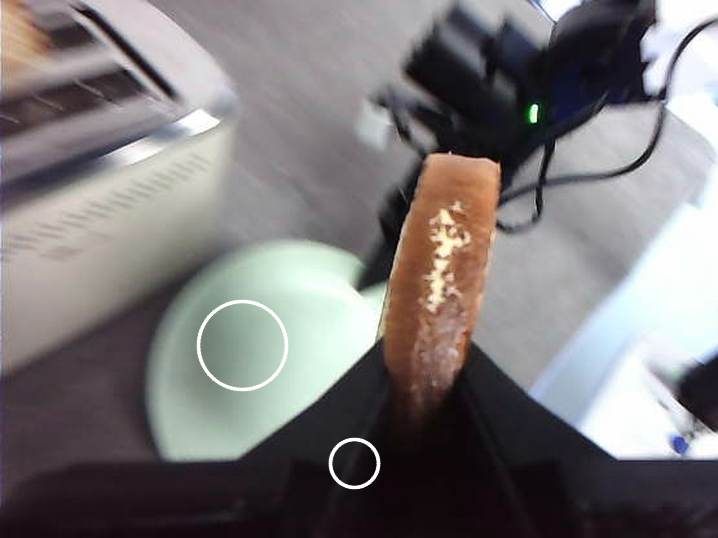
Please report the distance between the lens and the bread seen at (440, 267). 9.9 cm.
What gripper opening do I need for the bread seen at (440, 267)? 1.6 cm.
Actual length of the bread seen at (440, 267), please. 5.4 cm.
